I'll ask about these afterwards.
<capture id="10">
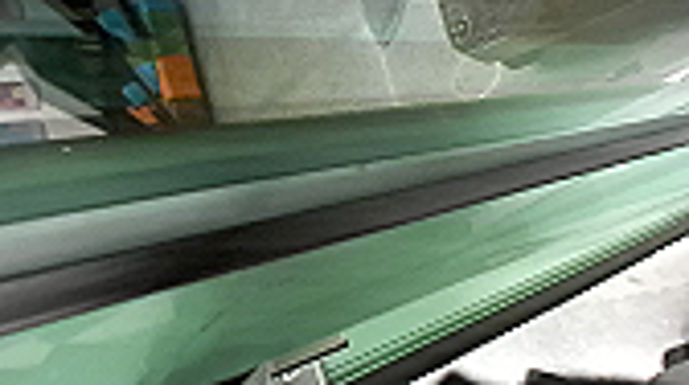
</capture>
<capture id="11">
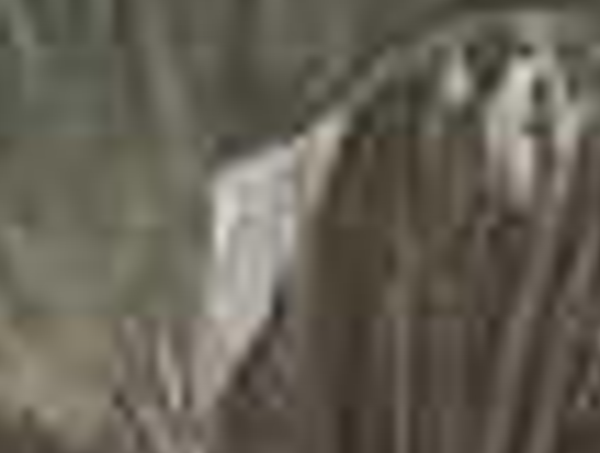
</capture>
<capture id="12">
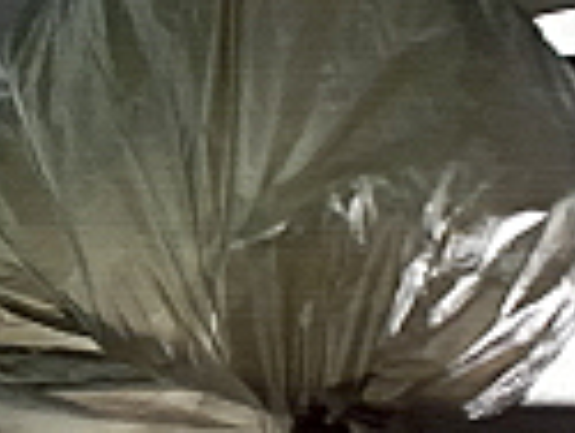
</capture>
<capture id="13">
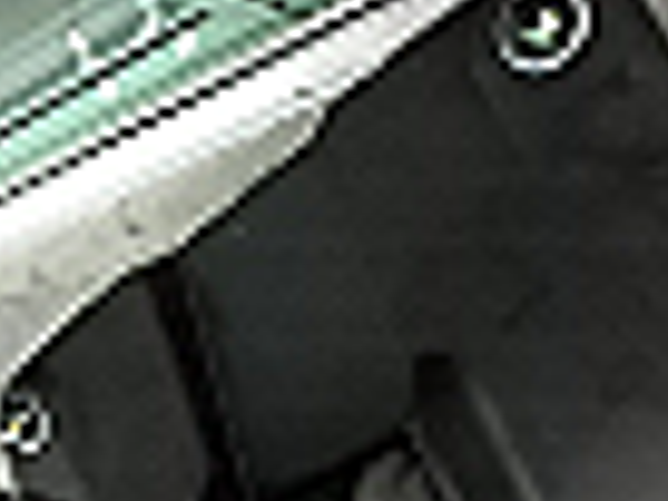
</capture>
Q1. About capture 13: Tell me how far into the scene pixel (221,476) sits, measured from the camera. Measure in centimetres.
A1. about 63.6cm

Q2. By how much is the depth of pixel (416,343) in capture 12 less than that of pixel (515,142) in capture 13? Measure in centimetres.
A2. 38.6cm

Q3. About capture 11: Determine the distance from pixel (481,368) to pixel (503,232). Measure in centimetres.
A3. about 1.7cm

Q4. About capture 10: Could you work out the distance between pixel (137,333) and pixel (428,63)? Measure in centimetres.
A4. about 20.9cm

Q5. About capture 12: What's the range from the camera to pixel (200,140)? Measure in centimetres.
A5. about 13.3cm

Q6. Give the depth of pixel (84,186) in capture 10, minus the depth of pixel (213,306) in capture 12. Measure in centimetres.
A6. 4.6cm

